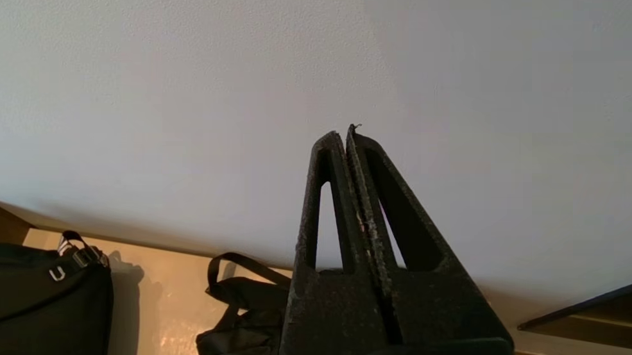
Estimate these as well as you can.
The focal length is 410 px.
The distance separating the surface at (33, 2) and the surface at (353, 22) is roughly 237mm.
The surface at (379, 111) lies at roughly 320mm from the camera.
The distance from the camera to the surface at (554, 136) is 313mm.
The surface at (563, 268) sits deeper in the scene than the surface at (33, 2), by 294mm.
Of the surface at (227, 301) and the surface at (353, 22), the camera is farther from the surface at (227, 301).
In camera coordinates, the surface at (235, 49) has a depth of 284mm.
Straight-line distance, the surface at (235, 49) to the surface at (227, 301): 617mm.
